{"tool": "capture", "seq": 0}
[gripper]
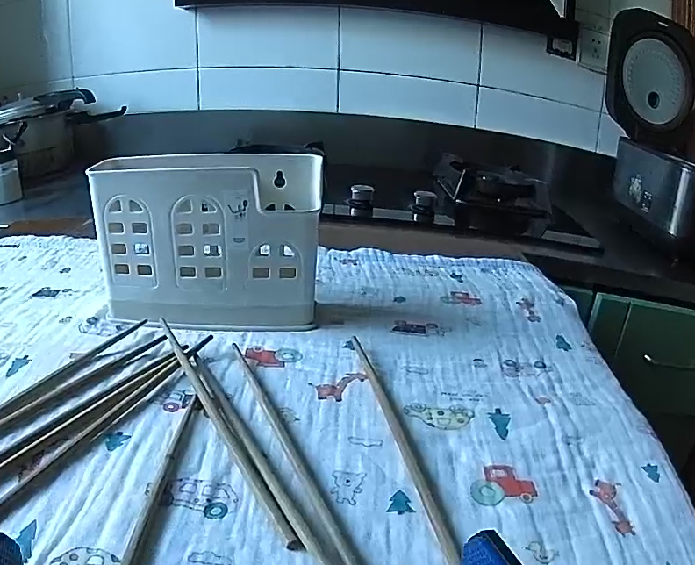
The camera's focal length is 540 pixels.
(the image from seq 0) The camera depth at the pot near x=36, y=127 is 1035 millimeters.
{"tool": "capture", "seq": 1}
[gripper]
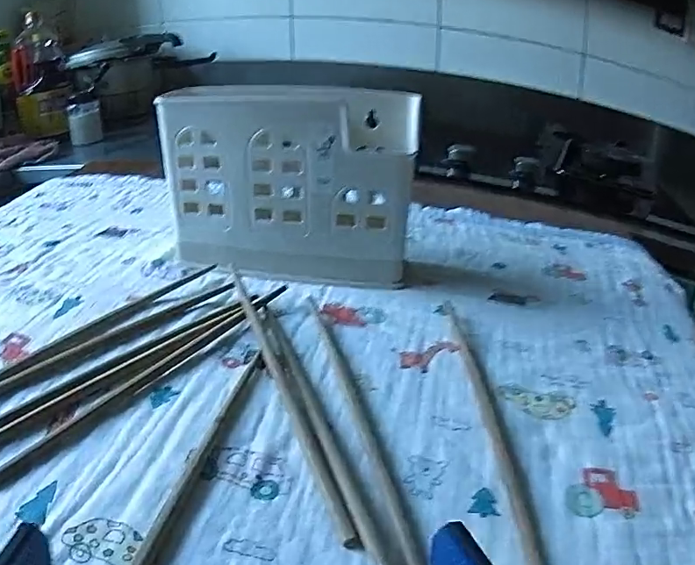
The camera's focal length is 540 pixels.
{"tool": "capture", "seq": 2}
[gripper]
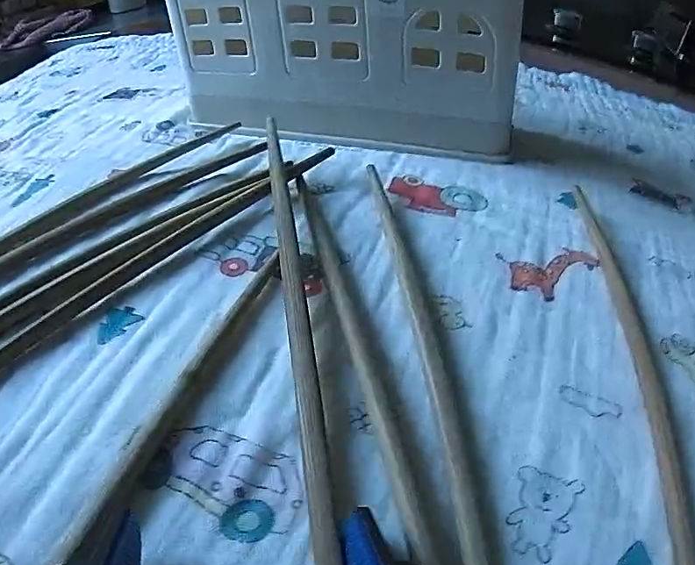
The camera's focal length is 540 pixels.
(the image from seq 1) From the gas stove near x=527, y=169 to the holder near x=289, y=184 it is 557 millimeters.
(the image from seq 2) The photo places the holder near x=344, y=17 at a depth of 246 millimeters.
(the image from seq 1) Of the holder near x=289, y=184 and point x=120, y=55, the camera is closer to the holder near x=289, y=184.
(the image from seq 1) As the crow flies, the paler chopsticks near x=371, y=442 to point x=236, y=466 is 68 millimeters.
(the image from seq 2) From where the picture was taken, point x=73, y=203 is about 237 millimeters away.
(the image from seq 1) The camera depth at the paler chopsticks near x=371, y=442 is 261 millimeters.
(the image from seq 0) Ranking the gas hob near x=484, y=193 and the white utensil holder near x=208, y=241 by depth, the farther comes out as the gas hob.
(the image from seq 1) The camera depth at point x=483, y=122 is 1156 millimeters.
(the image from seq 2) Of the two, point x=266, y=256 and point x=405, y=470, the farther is point x=266, y=256.
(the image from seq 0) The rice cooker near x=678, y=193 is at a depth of 875 millimeters.
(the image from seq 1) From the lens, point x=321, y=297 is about 400 millimeters away.
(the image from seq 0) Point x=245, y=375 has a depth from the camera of 387 millimeters.
